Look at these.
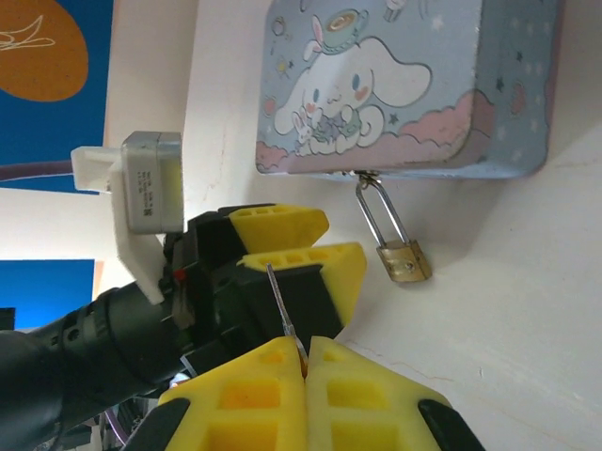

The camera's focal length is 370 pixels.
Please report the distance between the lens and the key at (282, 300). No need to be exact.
162 millimetres.

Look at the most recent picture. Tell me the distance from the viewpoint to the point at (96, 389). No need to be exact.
181 millimetres.

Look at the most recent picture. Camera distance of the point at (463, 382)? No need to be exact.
213 millimetres.

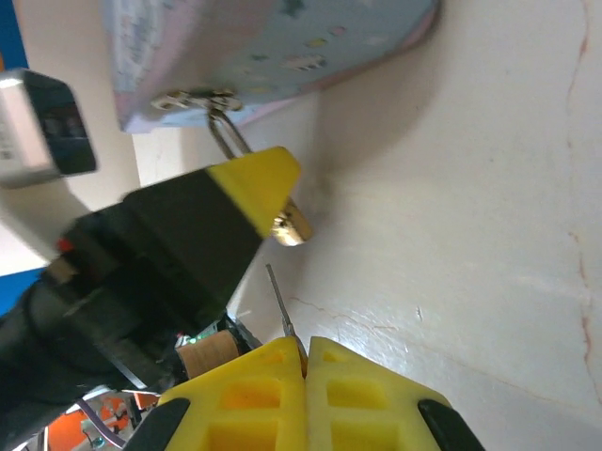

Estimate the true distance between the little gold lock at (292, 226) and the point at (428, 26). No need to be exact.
98 millimetres.

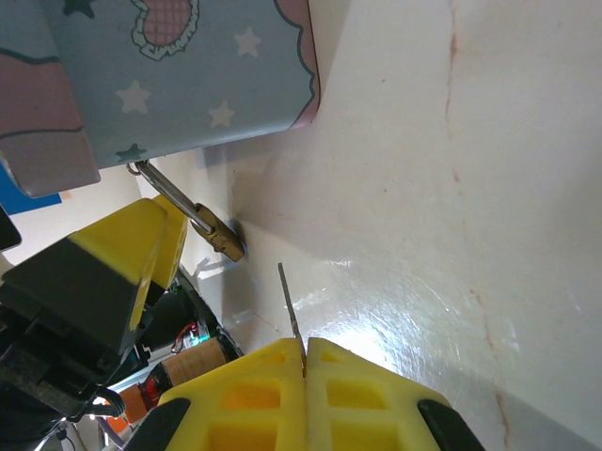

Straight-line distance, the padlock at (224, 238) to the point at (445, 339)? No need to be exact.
136 millimetres.

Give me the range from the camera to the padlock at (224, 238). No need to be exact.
199 millimetres.

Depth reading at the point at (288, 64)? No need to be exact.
95 millimetres.

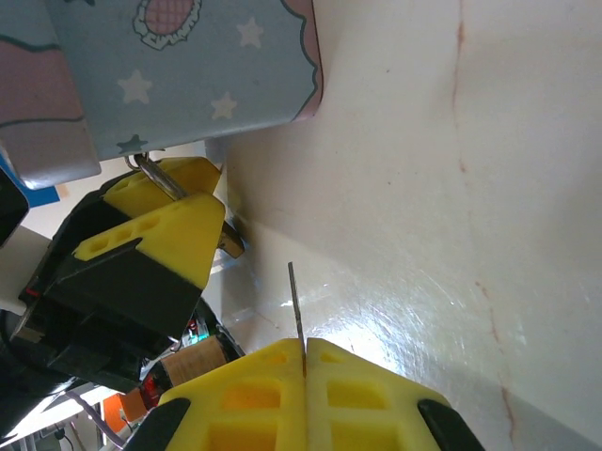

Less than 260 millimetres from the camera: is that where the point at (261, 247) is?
Yes.

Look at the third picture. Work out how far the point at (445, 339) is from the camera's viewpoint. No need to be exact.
87 millimetres.

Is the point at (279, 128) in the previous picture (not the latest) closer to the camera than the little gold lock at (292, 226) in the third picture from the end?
Yes.

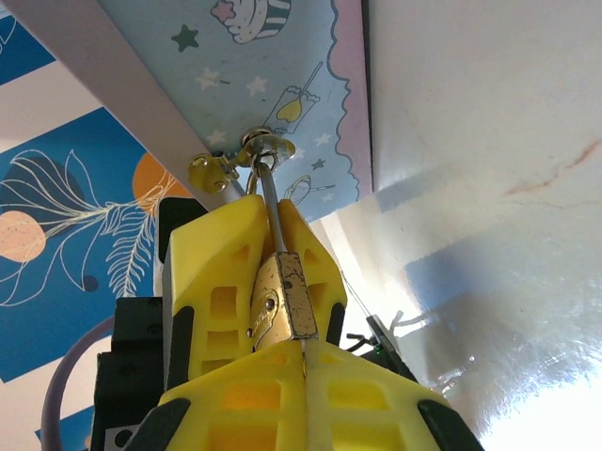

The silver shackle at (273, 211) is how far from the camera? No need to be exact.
111 millimetres.

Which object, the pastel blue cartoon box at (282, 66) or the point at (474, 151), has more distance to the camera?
The pastel blue cartoon box at (282, 66).

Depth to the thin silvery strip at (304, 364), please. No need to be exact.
76 millimetres.

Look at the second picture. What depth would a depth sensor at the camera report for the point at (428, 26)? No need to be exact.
123 millimetres.

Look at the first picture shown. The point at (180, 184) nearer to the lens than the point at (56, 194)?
Yes.

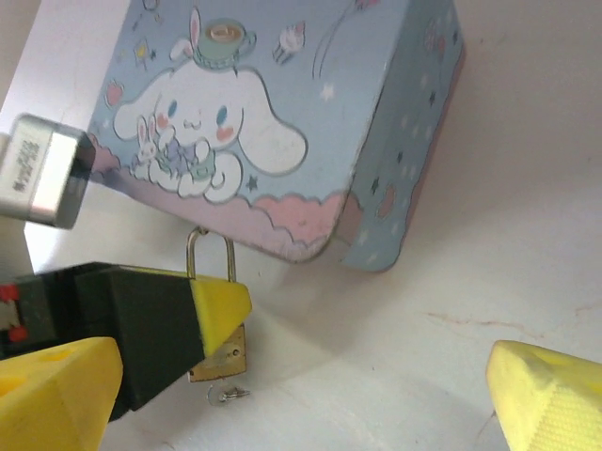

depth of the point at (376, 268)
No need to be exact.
168 millimetres.

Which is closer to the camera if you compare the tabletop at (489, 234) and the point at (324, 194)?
The point at (324, 194).

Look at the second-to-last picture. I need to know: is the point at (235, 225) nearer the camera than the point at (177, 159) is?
Yes.

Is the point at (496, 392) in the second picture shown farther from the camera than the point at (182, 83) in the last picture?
No.

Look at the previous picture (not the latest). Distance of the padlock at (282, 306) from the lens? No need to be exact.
93 millimetres.

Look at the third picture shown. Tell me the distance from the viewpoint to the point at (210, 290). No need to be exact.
345 millimetres.

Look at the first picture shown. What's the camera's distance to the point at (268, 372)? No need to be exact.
73 millimetres.

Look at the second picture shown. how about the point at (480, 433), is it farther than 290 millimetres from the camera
No.

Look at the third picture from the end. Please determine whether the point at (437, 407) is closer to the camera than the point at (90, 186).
Yes.

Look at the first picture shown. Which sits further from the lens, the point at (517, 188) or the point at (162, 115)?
The point at (162, 115).

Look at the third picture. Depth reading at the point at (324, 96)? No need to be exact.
100 millimetres.

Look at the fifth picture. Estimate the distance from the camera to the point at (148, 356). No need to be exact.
148 millimetres.

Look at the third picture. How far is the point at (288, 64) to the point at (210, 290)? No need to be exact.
282 millimetres.

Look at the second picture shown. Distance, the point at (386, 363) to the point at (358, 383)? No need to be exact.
116 millimetres.

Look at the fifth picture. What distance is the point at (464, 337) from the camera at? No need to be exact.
157 millimetres.

